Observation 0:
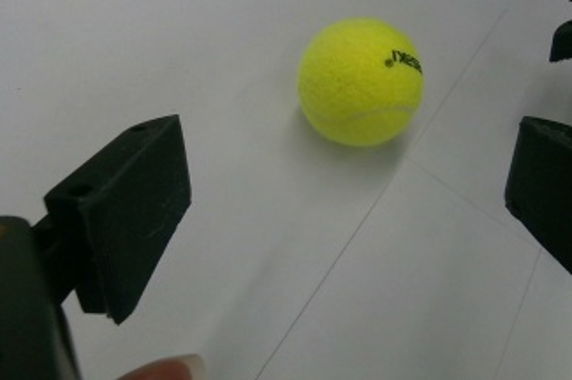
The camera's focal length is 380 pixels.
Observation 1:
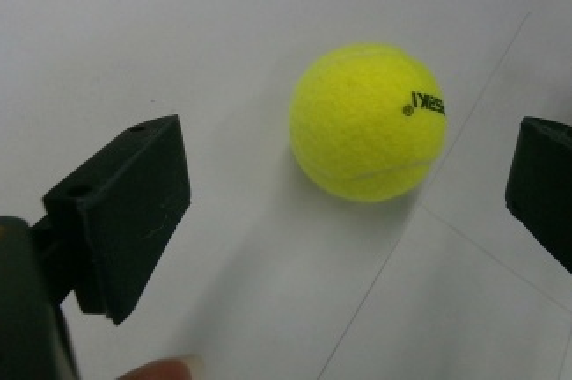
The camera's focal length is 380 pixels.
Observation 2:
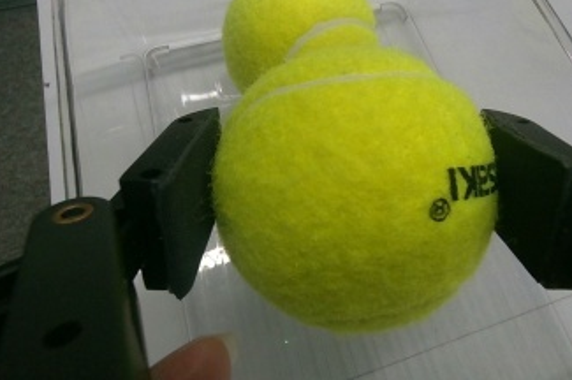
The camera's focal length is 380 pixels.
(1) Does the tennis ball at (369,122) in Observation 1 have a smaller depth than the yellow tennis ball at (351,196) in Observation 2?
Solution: No
